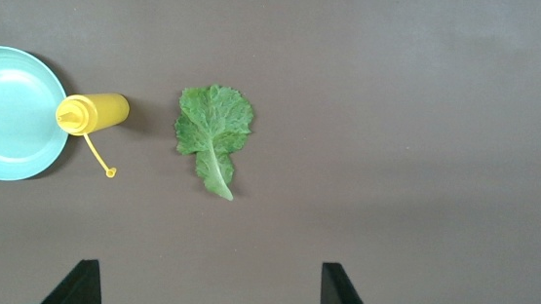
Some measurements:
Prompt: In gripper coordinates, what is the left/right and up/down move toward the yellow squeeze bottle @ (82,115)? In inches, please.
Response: left 6.4 in, up 2.0 in

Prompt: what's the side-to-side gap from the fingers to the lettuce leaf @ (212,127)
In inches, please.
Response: left 1.0 in

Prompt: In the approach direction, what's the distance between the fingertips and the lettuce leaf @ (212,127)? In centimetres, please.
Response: 40.0 cm

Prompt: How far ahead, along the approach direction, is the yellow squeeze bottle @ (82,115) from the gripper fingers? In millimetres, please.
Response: 269 mm

